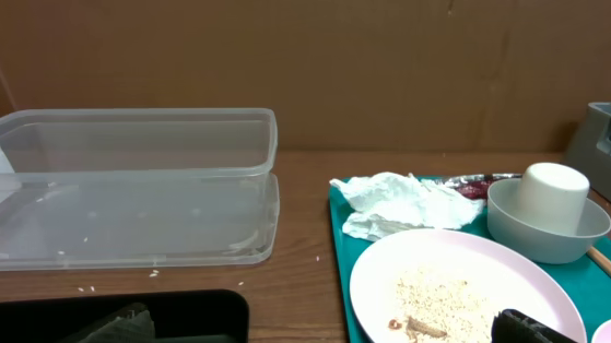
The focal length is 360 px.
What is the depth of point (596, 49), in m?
0.563
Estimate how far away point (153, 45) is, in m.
0.529
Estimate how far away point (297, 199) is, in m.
0.470
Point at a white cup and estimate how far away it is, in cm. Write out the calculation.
Location: (553, 187)
Opposite edges: (541, 228), (560, 165)
Apparent span = √((560 - 541)² + (228 - 165)²) = 66 px
True span ≈ 6.7 cm
Depth = focal length × true span / apparent span = 360 × 6.7 / 66 = 36.5 cm
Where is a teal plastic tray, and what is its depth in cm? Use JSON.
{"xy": [603, 302], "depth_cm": 32.2}
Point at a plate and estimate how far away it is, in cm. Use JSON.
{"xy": [506, 276], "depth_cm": 33.4}
